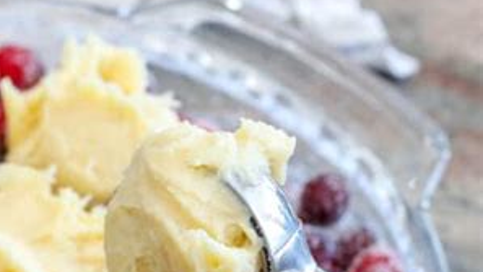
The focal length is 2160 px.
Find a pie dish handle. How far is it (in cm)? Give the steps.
Location: (329, 67)
Opposite edges: (143, 5), (446, 162)
Size in pixels = √((446 - 143)² + (162 - 5)²) = 341 px
Physical size ≈ 10.8 cm
Distance from the camera = focal length × physical size / size in pixels = 2160 × 10.8 / 341 = 68.4 cm
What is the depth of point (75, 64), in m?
0.647
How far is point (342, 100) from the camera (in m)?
0.686
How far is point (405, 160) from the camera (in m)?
0.664
